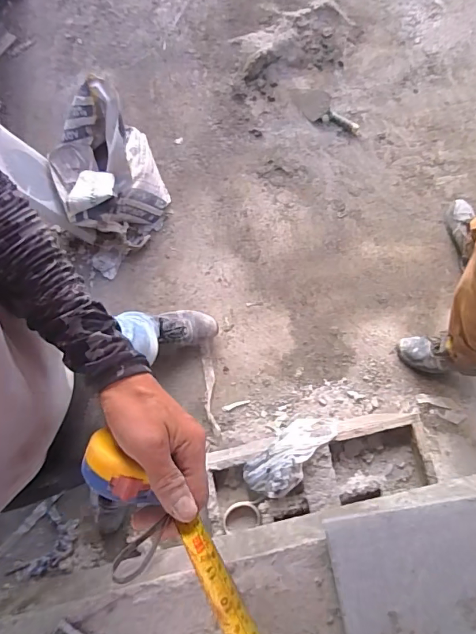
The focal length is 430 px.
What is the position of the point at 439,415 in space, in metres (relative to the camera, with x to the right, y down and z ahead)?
(0.687, 0.334, 1.458)

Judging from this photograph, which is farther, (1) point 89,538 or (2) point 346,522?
(1) point 89,538

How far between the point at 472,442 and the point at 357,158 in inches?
45.26

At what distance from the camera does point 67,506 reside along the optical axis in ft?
4.511

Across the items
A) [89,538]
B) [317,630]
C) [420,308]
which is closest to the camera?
[317,630]

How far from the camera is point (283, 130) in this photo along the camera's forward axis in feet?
5.757

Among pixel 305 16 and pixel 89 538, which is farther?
pixel 305 16

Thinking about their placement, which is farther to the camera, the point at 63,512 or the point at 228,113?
the point at 228,113

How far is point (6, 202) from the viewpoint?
0.360m

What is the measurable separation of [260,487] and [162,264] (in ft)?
2.922

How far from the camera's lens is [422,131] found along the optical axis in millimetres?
1786

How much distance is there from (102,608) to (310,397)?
0.966 m

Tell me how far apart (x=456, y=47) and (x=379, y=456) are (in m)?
1.822

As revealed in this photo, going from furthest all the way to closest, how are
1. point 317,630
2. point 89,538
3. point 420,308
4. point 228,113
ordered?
point 228,113 > point 420,308 > point 89,538 > point 317,630

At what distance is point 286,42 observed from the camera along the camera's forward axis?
180.5 cm

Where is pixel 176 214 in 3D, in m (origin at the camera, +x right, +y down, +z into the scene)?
(-0.238, -0.392, 1.645)

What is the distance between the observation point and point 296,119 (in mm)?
1764

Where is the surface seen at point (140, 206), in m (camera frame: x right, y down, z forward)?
(-0.348, -0.397, 1.535)

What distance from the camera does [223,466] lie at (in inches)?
40.11

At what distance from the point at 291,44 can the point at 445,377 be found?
4.869ft

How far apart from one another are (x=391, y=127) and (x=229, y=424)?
1.378 metres

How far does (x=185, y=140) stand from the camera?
1754 mm

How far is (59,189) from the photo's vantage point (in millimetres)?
1391
